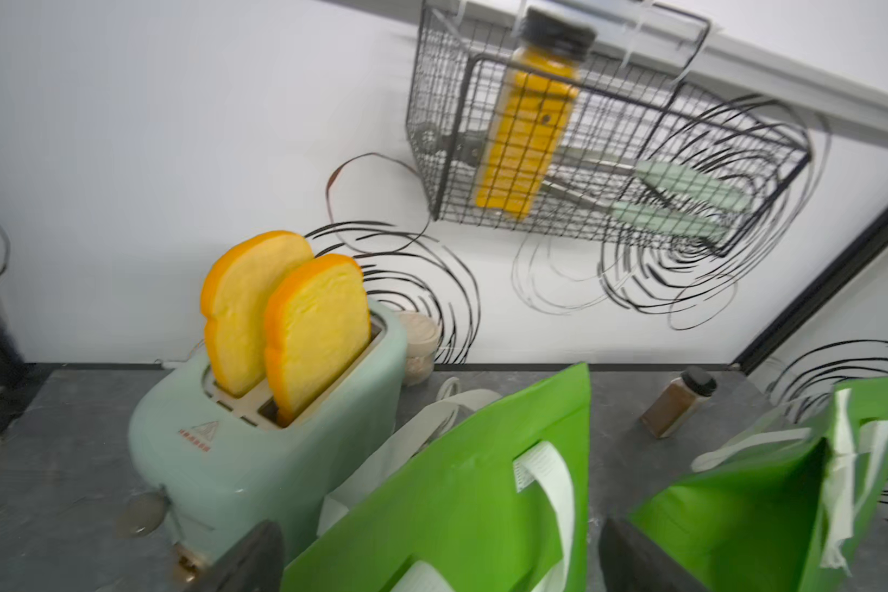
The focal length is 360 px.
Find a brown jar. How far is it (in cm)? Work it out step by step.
Pixel: (690, 390)
Edges: (648, 428), (708, 373)
Size in the image = √((708 − 648)² + (428 − 373)²) = 81 px
Physical size ≈ 11.2 cm
Depth = focal length × physical size / size in the image = 360 × 11.2 / 81 = 49.8 cm
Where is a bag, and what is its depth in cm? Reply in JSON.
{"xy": [451, 560], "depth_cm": 19.1}
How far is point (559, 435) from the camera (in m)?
0.25
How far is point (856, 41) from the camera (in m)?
0.40
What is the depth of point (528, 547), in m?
0.23
